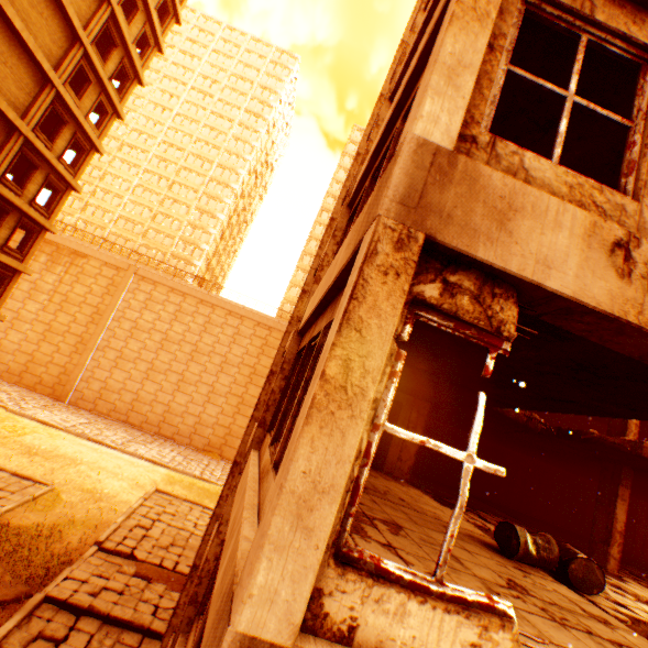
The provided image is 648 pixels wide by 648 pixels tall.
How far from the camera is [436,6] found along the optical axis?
6217 millimetres

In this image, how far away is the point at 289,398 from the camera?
16.7 feet

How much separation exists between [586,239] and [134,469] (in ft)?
115

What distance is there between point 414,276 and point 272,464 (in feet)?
8.14

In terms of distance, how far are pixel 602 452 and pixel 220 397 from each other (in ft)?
134

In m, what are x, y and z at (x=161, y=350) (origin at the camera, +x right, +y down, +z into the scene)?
(-20.67, 3.30, 44.07)

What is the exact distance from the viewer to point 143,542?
20138mm

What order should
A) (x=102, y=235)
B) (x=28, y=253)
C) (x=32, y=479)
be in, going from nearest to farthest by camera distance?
(x=28, y=253) < (x=32, y=479) < (x=102, y=235)

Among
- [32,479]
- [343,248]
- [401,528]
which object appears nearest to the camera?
[343,248]

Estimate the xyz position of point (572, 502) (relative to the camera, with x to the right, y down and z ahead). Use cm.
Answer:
(1239, 888, 1811)

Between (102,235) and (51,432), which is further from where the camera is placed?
(102,235)

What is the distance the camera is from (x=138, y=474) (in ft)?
95.0

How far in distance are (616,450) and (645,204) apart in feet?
27.4

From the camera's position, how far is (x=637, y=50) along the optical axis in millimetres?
3138

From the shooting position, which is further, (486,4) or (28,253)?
(28,253)

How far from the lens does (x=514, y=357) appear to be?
468 centimetres

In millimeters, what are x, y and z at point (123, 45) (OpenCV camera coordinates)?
(-12412, -17240, 21129)

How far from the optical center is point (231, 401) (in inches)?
1754

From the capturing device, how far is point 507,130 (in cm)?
500

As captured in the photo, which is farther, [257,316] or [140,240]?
[140,240]

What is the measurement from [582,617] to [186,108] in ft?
245

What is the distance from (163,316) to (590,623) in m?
47.3

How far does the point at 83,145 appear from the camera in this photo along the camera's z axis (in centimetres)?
2105
